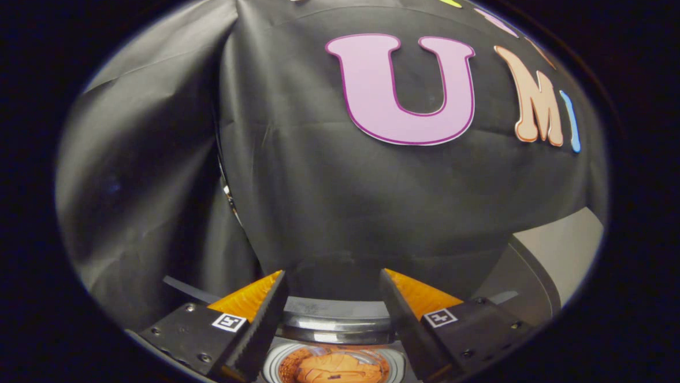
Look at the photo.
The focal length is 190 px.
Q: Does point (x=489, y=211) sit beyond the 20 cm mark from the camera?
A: Yes
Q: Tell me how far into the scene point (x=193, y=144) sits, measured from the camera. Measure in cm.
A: 27.5 cm
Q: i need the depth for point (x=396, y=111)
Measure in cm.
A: 29.9 cm
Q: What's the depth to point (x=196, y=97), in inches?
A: 9.4 in
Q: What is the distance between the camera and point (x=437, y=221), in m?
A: 0.363 m
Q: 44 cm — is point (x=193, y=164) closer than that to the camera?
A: Yes
